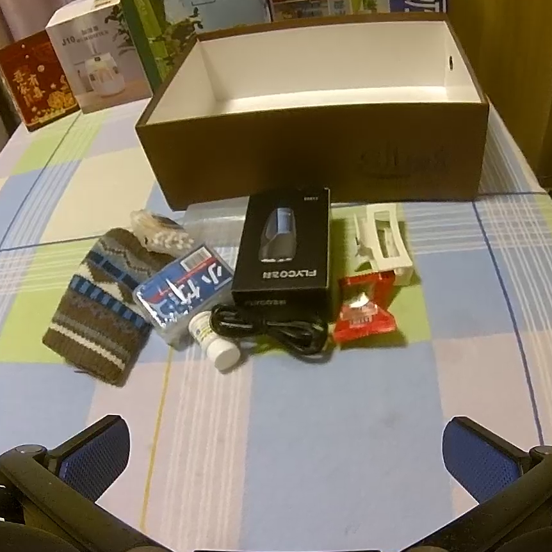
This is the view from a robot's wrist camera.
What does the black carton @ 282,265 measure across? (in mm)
~78 mm

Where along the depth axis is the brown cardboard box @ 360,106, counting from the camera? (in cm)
~39.5 cm

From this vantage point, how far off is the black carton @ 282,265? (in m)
~0.396 m

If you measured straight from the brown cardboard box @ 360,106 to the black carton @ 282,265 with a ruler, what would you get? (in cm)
~15.8 cm

